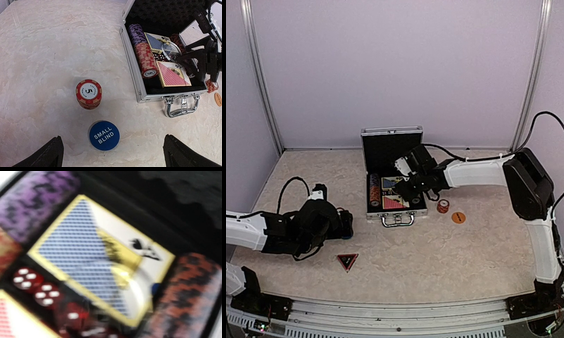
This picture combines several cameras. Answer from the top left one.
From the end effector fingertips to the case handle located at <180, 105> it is 8.4 inches.
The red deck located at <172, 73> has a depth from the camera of 9.9 inches.
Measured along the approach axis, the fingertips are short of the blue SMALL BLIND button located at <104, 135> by 2.6 inches.
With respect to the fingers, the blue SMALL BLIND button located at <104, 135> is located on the left.
